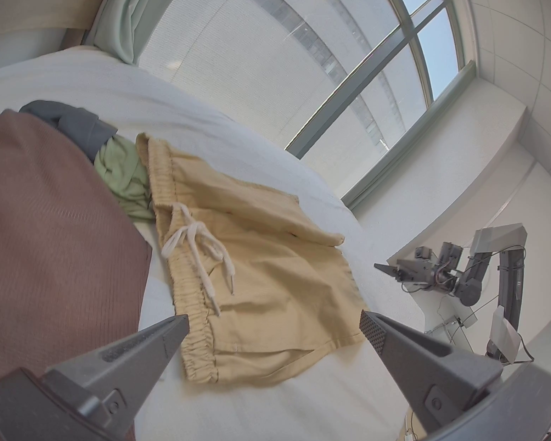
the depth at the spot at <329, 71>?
1.152 m
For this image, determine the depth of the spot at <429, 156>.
1.631 m
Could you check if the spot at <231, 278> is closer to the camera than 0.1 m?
no
